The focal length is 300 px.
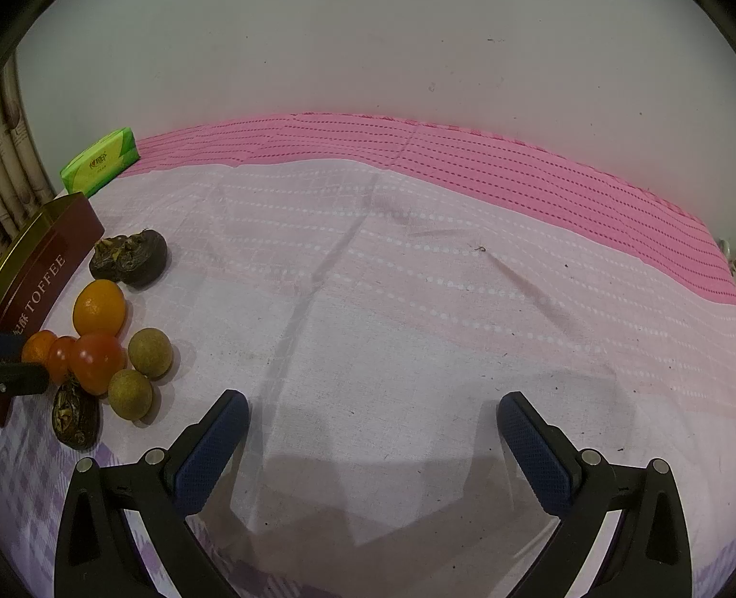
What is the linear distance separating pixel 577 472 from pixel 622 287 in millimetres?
170

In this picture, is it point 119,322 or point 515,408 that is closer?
point 515,408

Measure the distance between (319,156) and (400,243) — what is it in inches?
5.44

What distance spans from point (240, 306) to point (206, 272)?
0.041 metres

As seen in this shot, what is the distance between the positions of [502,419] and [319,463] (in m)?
0.071

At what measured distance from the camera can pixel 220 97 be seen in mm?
325

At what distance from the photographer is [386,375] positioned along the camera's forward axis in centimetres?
11.7

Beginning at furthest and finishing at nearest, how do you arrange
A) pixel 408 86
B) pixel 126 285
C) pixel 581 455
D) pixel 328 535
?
1. pixel 408 86
2. pixel 126 285
3. pixel 328 535
4. pixel 581 455

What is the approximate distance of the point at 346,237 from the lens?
16.7cm

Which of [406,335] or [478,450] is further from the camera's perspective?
[406,335]

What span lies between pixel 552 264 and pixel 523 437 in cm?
12.4

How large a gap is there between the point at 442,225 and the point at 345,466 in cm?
13.6

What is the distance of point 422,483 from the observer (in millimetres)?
91

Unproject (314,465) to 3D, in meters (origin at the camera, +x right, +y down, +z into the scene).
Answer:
(-0.020, 0.061, 0.095)

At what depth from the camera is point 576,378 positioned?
11.1 centimetres

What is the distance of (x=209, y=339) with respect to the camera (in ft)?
0.427

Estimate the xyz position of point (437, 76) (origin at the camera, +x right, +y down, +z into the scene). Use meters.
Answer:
(0.076, -0.250, 0.256)

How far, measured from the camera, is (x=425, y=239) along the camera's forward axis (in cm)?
16.2

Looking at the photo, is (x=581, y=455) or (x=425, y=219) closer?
(x=581, y=455)

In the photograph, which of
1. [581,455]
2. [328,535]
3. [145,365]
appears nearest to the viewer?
[581,455]

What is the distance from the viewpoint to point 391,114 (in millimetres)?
306

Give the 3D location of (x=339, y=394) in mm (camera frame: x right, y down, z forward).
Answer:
(-11, 38, 112)

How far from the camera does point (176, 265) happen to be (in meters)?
0.164
